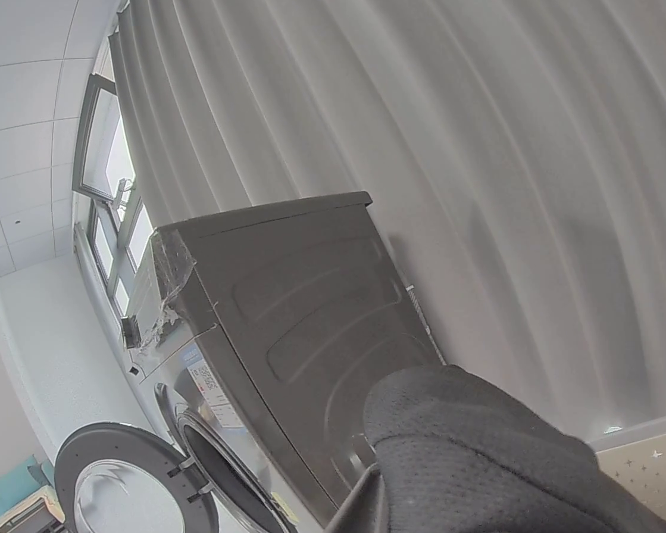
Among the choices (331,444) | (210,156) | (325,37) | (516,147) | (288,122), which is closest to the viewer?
(331,444)

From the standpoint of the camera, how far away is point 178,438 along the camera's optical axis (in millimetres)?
651

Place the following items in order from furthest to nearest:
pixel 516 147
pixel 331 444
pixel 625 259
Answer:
pixel 516 147, pixel 625 259, pixel 331 444

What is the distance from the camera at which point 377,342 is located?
18.42 inches

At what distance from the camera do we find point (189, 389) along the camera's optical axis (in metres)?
0.38

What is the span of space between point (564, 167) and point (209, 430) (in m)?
0.79

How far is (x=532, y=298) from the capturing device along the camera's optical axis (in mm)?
564

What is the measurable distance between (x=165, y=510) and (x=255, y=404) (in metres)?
0.58

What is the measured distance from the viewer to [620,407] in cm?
50.2

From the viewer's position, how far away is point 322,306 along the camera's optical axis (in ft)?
1.40

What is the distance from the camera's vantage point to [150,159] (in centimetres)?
142.1

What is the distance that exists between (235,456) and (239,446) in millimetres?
94

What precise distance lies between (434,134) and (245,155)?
640 mm

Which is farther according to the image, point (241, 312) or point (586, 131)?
point (586, 131)

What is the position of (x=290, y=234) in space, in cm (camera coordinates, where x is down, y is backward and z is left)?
(-4.4, -43.8, 6.0)

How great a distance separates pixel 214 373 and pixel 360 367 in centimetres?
20.5

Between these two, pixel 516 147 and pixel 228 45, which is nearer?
pixel 516 147

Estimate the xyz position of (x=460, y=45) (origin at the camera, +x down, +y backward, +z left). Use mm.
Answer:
(-504, -574, -258)

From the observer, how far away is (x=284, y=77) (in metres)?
0.87

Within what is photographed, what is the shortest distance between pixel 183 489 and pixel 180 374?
1.485 feet

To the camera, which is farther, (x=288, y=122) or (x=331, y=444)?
(x=288, y=122)

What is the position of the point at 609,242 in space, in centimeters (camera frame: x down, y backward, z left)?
(-6.1, -43.9, -51.7)

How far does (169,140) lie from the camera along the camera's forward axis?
128.2 cm
